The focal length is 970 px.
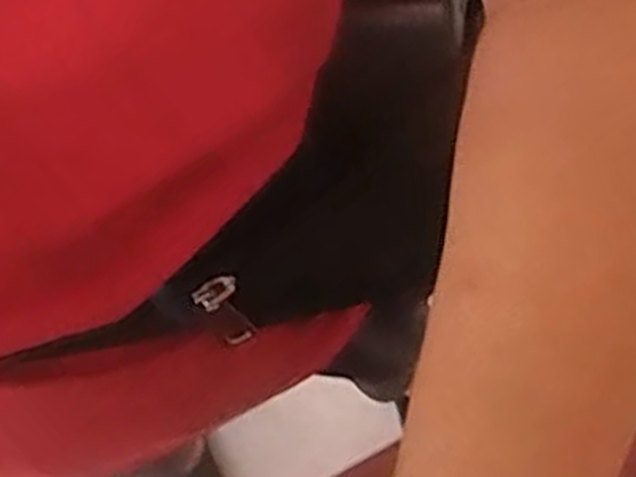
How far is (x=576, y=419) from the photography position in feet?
0.626

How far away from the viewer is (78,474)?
0.380m

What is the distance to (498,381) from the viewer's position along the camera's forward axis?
19.8 centimetres

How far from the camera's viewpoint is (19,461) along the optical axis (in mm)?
358

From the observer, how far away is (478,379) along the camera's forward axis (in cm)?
20.3

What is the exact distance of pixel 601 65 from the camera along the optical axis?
8.01 inches

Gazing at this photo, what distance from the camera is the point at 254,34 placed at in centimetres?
23.3

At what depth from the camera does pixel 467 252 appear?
214 millimetres

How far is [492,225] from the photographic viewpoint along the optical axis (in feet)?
0.679
